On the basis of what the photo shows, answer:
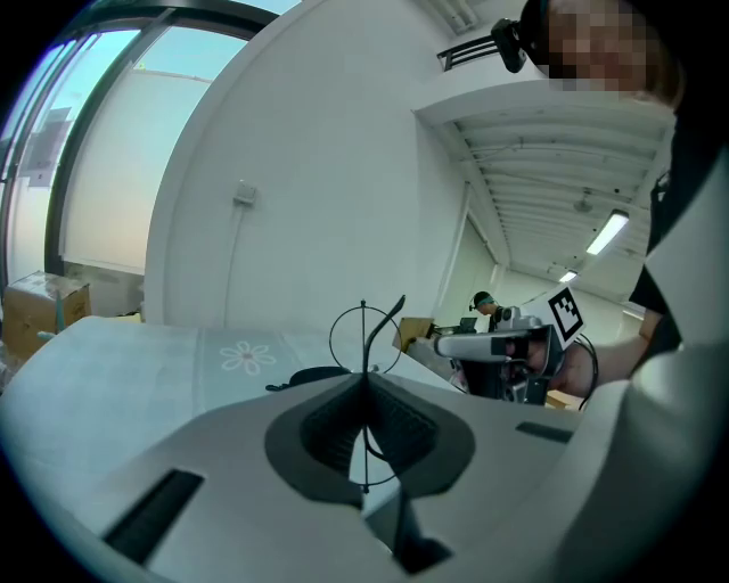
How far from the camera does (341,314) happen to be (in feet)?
3.549

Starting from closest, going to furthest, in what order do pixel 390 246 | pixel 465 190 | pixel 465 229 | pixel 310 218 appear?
pixel 310 218
pixel 390 246
pixel 465 190
pixel 465 229

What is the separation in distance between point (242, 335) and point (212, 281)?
1.083ft

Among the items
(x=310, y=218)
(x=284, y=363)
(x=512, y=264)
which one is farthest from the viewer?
(x=512, y=264)

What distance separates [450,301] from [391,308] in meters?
1.621

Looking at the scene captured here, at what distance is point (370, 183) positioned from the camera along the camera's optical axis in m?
0.947

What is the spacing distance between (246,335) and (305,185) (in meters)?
0.709

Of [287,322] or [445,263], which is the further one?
[445,263]

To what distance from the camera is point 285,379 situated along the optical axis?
0.373 metres

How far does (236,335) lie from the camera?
0.471m

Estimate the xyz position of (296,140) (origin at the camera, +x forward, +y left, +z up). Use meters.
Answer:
(0.628, 0.323, 0.712)

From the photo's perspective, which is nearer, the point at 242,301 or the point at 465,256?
the point at 242,301

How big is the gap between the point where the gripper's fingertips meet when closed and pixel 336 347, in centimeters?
53.5

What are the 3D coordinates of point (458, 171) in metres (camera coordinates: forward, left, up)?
(1.552, -1.041, 1.333)

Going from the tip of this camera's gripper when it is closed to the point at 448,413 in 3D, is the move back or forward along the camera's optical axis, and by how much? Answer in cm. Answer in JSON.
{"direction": "back", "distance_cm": 5.6}

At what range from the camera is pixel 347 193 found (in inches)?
34.53

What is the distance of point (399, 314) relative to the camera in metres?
1.485

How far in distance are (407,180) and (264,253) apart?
42.45 inches

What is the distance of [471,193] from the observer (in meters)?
1.771

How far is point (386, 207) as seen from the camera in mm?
1075

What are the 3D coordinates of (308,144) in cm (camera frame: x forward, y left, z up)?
(66.5, 27.7, 71.6)

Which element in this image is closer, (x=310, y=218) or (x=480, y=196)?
(x=310, y=218)

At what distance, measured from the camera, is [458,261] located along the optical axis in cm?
236.5

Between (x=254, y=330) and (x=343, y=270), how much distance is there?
59.6 centimetres

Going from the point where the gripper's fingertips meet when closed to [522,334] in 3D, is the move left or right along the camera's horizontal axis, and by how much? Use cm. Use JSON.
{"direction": "right", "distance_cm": 16.5}

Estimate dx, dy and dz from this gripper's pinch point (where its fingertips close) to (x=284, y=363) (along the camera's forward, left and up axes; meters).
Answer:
(0.320, 0.232, -0.150)

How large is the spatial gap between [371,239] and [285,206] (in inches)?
21.81
